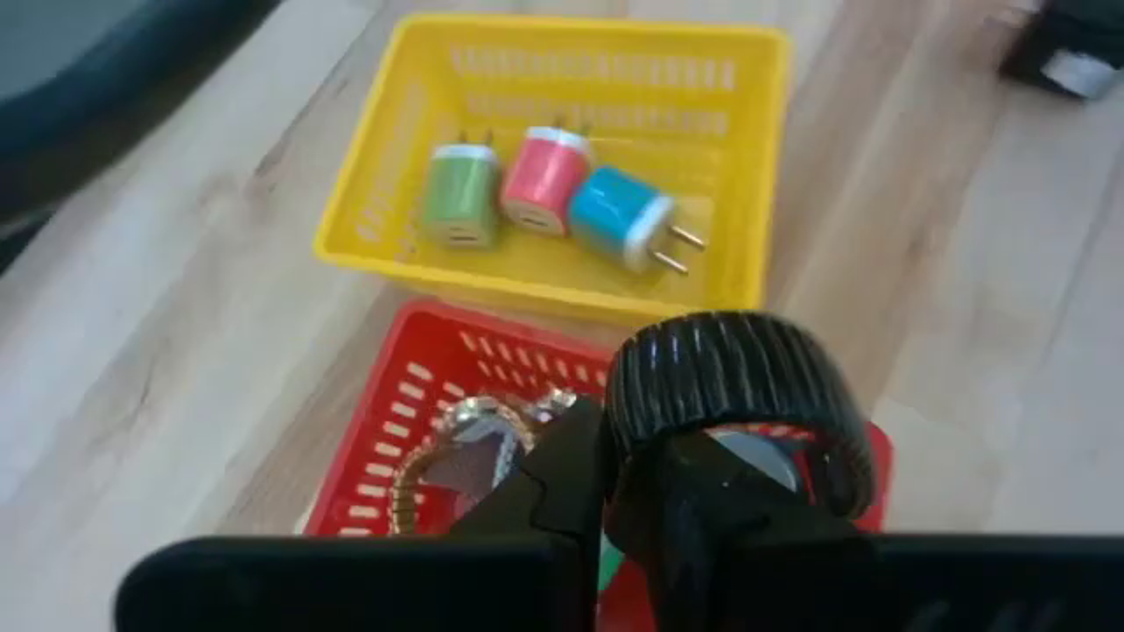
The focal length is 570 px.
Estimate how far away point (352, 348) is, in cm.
24.9
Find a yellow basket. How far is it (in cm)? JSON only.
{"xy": [673, 88], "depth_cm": 22.8}
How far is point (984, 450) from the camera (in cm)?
19.7
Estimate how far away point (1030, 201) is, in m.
0.223
